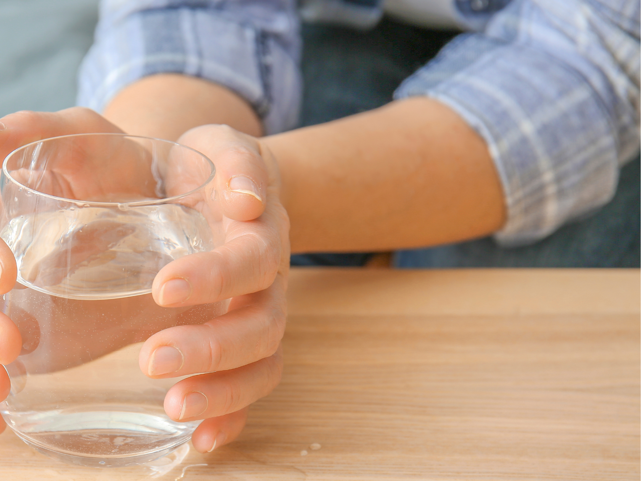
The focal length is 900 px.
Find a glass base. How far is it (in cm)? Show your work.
Pixel: (104, 436)
Endpoints: (15, 433), (190, 436)
Span in the image = √((190 − 15)² + (436 − 433)²) = 175 px
Physical span ≈ 6.2 cm
Depth = focal length × physical span / span in the image = 900 × 6.2 / 175 = 31.9 cm
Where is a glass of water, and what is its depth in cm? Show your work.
Pixel: (98, 288)
Endpoints: (83, 465), (111, 133)
Span in the image = √((111 − 83)² + (465 − 133)²) = 333 px
Physical span ≈ 11.7 cm
Depth = focal length × physical span / span in the image = 900 × 11.7 / 333 = 31.6 cm
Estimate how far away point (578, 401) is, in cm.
40.8
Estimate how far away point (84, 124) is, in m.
0.407
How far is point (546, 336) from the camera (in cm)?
46.5
